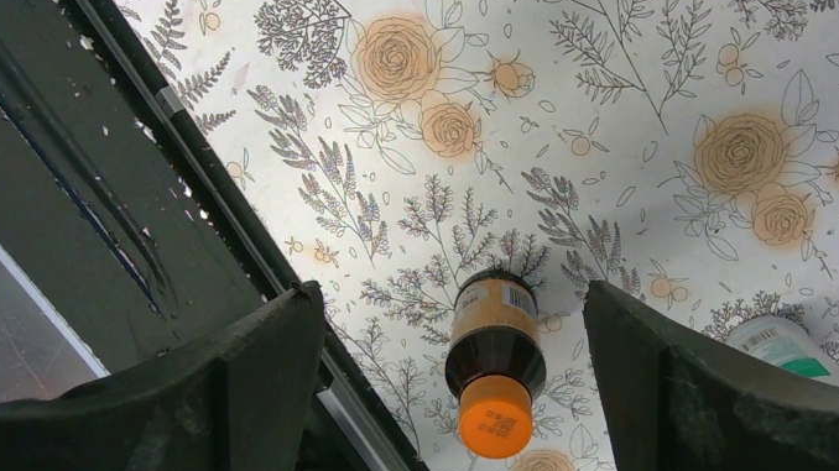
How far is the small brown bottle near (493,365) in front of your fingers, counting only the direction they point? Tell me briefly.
About 14mm, forward only.
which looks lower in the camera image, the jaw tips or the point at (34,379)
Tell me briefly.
In the camera image, the point at (34,379) appears lower than the jaw tips.
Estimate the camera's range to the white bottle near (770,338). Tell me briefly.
Estimated at 267mm.
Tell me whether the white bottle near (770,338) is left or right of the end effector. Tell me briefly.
Right, no doubt.
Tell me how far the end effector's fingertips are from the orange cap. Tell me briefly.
Distance is 71mm.
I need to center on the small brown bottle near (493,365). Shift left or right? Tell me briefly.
It's right for the small brown bottle near (493,365).
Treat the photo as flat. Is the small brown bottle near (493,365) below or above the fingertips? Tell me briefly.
The small brown bottle near (493,365) appears below the fingertips in the photo.
